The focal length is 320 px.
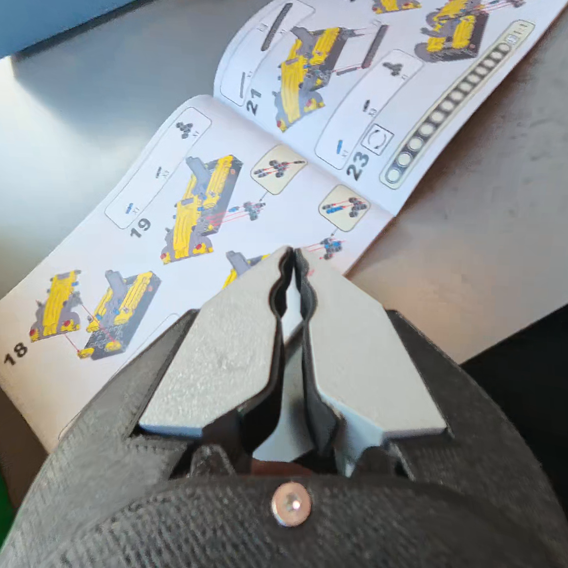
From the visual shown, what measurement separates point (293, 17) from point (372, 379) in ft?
0.67

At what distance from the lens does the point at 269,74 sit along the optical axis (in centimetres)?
17.2

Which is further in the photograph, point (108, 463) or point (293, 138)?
point (293, 138)

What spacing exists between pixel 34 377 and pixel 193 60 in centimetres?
19.9

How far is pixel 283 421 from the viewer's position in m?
0.14

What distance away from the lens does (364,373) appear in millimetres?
75

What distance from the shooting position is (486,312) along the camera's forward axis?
136 millimetres

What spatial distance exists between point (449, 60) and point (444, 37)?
0.060 feet

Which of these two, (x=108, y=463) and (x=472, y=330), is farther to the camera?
(x=472, y=330)

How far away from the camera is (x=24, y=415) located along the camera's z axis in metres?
0.16

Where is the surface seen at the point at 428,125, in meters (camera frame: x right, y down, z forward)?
(0.069, -0.074, 0.148)

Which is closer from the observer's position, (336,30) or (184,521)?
(184,521)

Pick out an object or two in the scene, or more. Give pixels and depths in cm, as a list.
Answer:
- grey table (533,187): 14.5 cm
- open booklet (327,96): 16.2 cm

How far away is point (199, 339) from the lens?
0.09m

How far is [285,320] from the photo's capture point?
14.7 cm

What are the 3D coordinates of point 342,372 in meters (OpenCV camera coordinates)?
(0.014, 0.021, 0.076)

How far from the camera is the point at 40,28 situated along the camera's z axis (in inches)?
8.36

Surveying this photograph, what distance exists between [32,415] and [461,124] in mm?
245
